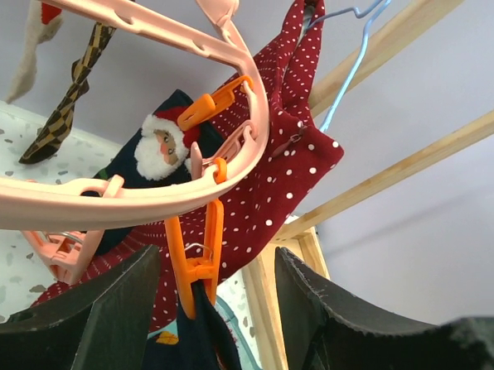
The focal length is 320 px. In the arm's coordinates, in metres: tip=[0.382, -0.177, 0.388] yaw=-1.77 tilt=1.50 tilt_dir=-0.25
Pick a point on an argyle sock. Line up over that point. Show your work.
Argyle sock: at (56, 130)
Spot straight below the gripper: (33, 369)
Gap right in the image ≈ -0.085 m (as if seen from straight overhead; perspective puts the point's pixel right of the landing spot)
Gap up in the image ≈ 0.276 m
Image right, in the arm's axes = (cos(yaw), sin(yaw)) = (cos(-1.77), sin(-1.77)) = (-0.198, -0.980)
Image up, in the arm's axes = (-sin(yaw), cos(yaw)) = (0.980, -0.198)
Move = gap right * image right + gap up * image up = -0.085 * (-0.198, -0.980) + 0.276 * (0.980, -0.198) = (0.287, 0.029) m
Goal = tip + move = (0.382, -0.177) + (0.287, 0.029) = (0.669, -0.148) m
Distance to move = sqrt(0.287^2 + 0.029^2) = 0.288 m
Lined up to begin with (within 0.02 m)? 0.288 >= 0.02, so no
